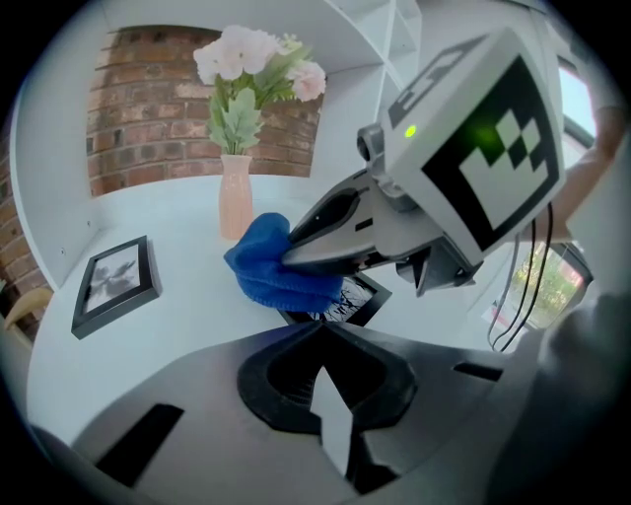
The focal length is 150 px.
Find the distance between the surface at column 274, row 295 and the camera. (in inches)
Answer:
5.1 inches
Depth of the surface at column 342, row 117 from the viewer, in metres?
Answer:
0.385 metres
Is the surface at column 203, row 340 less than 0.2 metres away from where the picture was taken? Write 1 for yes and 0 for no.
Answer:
1
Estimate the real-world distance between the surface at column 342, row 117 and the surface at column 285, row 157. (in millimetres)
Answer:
262 millimetres
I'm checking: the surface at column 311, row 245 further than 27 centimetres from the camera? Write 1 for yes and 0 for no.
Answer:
0
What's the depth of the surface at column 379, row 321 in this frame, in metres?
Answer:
0.144 metres
